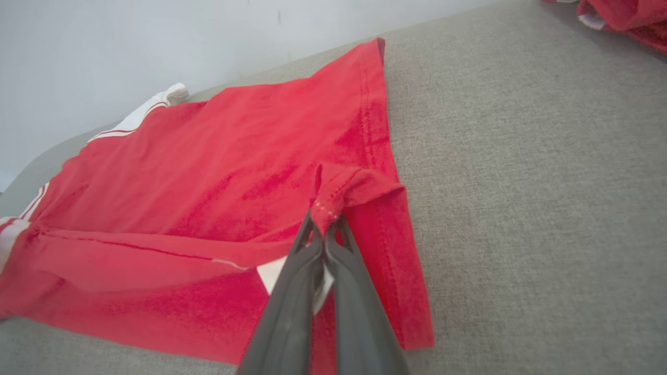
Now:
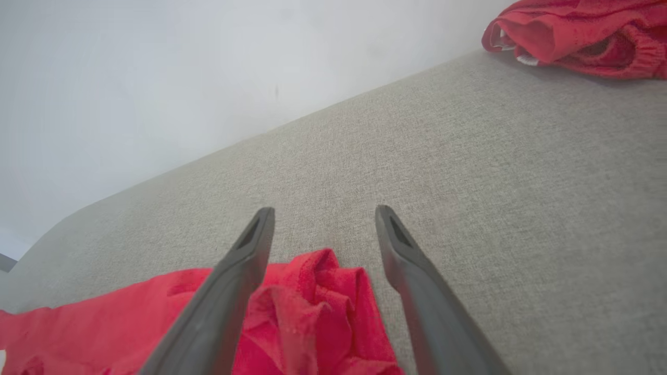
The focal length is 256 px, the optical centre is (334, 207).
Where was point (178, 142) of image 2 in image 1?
[164, 73]
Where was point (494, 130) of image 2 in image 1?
[545, 107]
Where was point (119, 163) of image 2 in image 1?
[98, 93]
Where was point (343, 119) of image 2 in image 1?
hidden
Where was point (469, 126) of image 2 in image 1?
[516, 97]
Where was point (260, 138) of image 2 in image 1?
[262, 79]
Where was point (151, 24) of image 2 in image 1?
out of view
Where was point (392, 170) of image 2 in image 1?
[423, 142]
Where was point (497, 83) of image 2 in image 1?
[551, 44]
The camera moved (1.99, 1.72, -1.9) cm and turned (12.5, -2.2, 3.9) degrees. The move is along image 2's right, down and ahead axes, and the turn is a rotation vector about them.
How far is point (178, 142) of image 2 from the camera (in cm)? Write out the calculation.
Same point in image 1: (164, 73)
Lens distortion: small
Corrected for the turn = (164, 73) rotated by (-12.5, 2.2, -3.9) degrees = (184, 150)
Disparity in y = 150 − 142 = 8 px, too small to triangulate
Estimated depth ≈ 54.1 cm
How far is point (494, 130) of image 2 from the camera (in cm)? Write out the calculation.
Same point in image 1: (545, 107)
Lens distortion: too large to triangulate
Estimated depth ≈ 17.7 cm
